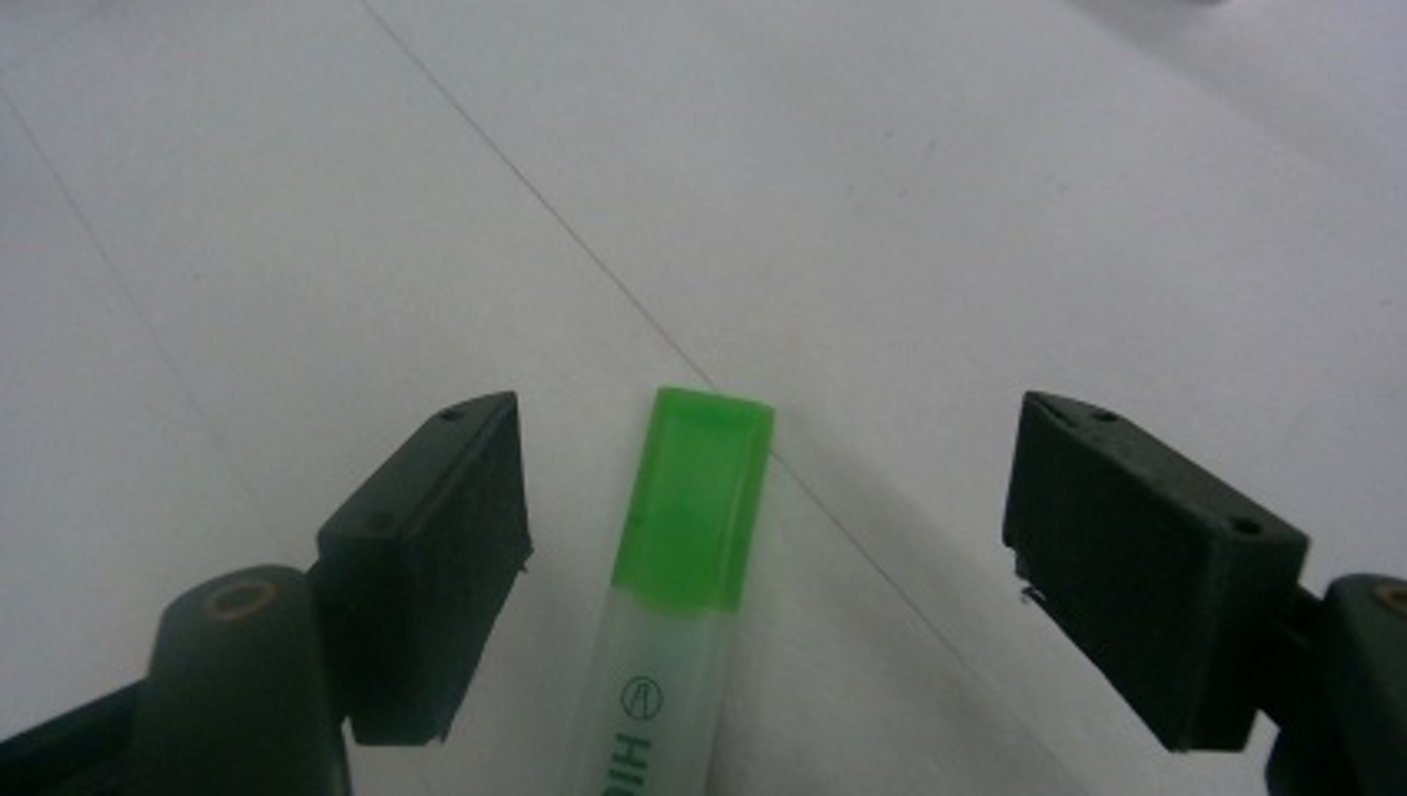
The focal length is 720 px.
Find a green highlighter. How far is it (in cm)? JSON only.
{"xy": [658, 681], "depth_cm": 12.4}
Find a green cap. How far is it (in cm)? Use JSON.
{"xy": [685, 538], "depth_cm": 13.0}
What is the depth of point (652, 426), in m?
0.138
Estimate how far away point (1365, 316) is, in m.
0.144
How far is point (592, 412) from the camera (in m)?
0.155
